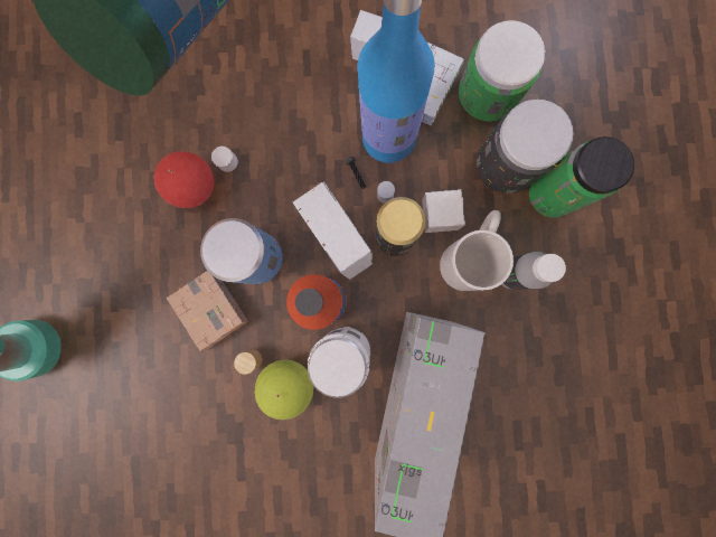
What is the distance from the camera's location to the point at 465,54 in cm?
61.1

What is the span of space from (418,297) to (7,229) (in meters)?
0.597

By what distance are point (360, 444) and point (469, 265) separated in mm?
284

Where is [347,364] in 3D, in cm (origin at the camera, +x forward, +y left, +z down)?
(44.7, 1.1, 10.0)

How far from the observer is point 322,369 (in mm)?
448

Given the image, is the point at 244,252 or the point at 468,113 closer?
the point at 244,252

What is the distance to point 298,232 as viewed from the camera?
23.75 inches

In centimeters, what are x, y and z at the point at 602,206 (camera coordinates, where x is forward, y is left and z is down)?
(59.0, -33.5, -8.5)

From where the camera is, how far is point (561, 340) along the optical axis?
58.0cm

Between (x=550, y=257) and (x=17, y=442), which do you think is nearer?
(x=550, y=257)

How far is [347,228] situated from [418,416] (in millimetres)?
194

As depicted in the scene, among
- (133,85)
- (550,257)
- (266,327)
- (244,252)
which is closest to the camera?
(133,85)

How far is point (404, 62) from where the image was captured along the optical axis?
1.244ft

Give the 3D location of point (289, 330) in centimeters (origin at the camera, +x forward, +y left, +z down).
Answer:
(59.5, 9.5, 8.6)

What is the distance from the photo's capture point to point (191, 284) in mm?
577

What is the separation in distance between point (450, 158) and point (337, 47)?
0.229 metres

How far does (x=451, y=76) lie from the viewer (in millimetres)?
581

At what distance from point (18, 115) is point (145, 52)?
0.587 m

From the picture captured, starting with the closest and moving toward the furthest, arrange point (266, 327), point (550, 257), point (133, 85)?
point (133, 85), point (550, 257), point (266, 327)

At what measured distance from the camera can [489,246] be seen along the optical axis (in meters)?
0.552

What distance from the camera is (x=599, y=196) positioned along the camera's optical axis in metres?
0.468

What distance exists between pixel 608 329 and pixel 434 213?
0.284 metres

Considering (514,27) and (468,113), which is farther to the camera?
(468,113)
